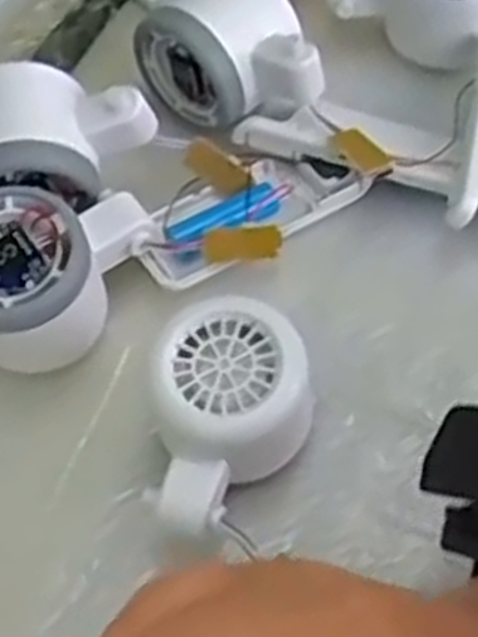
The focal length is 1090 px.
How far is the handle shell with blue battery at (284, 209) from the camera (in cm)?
45.4
